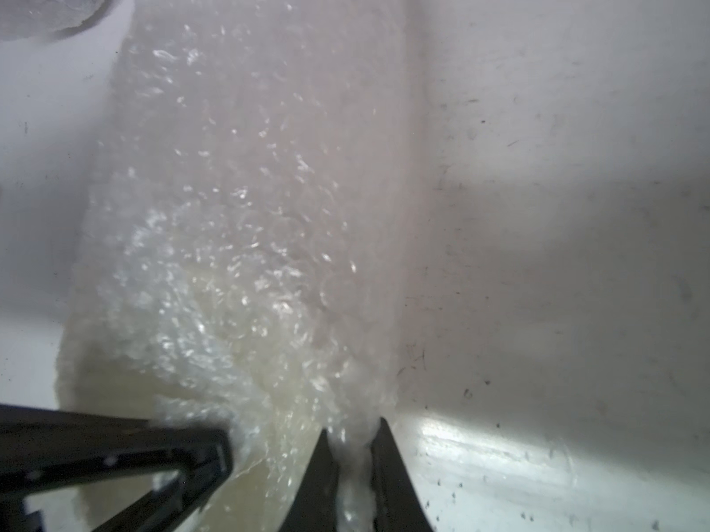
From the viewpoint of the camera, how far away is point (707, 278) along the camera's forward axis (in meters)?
0.099

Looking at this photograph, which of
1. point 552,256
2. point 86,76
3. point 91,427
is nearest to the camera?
point 91,427

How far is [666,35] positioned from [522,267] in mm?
87

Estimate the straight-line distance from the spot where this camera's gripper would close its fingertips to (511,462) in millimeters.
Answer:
72

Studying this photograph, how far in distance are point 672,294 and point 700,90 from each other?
65 millimetres

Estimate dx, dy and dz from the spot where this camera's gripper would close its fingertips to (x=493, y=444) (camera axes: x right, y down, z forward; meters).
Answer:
(0.056, 0.019, 0.028)

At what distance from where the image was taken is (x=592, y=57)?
11.0 centimetres

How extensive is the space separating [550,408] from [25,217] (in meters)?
0.375

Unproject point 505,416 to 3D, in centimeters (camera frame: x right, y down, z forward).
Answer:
(6.1, 5.7, 12.1)

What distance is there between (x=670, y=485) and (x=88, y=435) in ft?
0.620

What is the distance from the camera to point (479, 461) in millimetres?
125

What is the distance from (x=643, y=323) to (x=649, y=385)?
0.020 m

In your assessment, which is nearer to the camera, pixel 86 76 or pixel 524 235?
pixel 524 235

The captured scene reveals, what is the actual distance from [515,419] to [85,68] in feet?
1.093

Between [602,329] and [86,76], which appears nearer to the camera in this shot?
[602,329]

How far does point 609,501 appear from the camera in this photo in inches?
4.32

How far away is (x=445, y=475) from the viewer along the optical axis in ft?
0.427

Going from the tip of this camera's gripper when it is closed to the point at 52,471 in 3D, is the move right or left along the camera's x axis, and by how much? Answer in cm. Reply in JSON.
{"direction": "left", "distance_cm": 7.9}

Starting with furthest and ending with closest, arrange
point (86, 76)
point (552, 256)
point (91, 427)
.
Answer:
point (86, 76)
point (552, 256)
point (91, 427)

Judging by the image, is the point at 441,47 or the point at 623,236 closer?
the point at 623,236

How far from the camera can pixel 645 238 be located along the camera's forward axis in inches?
4.13

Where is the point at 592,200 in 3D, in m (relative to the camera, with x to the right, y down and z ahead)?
(0.087, -0.023, 0.110)

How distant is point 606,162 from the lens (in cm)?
10.8

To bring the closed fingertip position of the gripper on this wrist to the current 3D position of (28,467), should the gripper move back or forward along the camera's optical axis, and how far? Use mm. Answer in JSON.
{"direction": "back", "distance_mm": 21}

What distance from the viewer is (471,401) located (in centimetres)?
12.6

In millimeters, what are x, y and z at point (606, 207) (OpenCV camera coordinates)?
(92, -20, 109)

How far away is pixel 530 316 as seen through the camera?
0.117m
